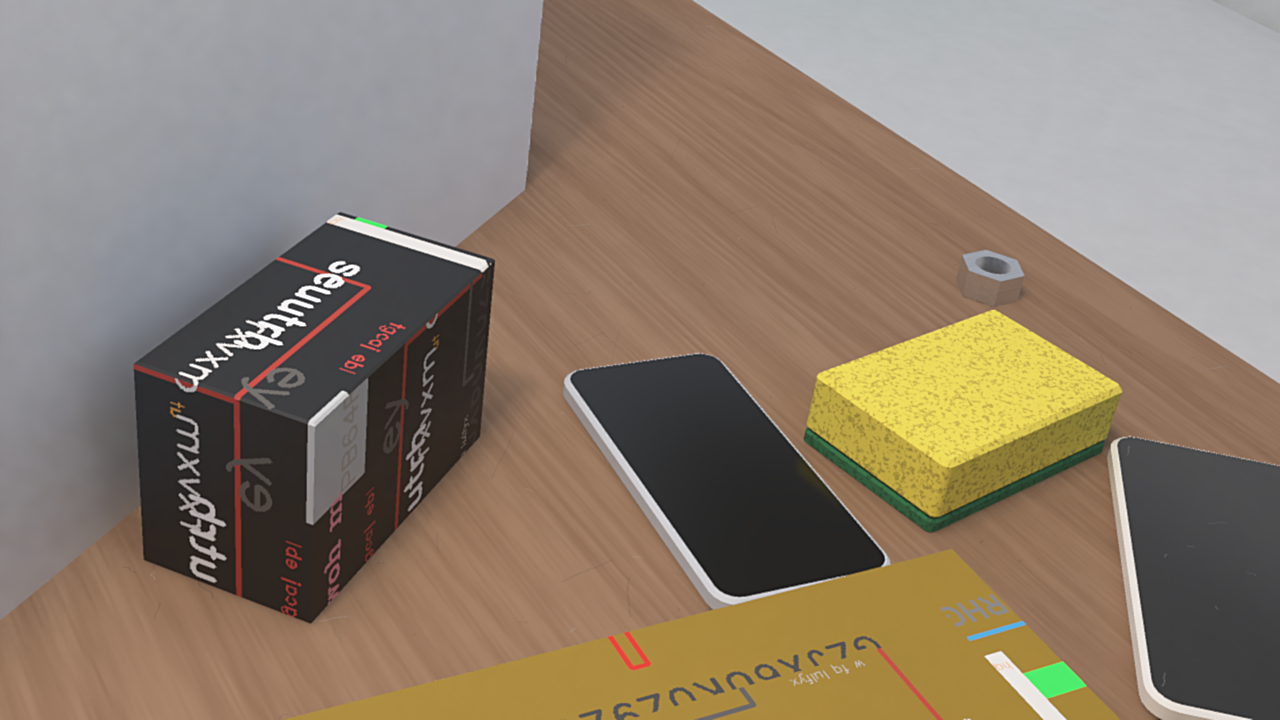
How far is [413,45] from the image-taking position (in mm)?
610

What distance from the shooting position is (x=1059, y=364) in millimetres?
620

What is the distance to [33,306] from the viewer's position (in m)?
0.45

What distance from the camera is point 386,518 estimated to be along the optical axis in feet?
1.72

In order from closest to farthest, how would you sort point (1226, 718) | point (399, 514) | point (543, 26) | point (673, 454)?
point (1226, 718) < point (399, 514) < point (673, 454) < point (543, 26)

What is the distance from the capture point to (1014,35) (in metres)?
3.12

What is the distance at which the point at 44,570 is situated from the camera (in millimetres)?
490

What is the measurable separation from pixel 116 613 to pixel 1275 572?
0.39 meters

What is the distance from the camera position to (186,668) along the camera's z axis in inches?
18.49

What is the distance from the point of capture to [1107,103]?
2870 millimetres

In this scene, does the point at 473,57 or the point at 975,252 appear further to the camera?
the point at 975,252

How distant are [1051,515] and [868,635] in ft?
0.63

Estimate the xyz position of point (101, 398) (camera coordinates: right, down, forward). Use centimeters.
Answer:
(-16.5, 1.2, 49.0)

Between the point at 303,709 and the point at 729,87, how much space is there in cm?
52.9

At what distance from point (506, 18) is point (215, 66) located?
0.691 ft

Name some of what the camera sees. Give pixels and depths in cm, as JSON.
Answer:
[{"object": "phone", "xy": [718, 478], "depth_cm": 56.9}, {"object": "nut", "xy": [989, 278], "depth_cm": 71.4}]

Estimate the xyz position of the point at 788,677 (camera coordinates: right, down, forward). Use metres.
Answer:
(0.037, 0.080, 0.403)

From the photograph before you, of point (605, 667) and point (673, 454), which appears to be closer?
point (605, 667)
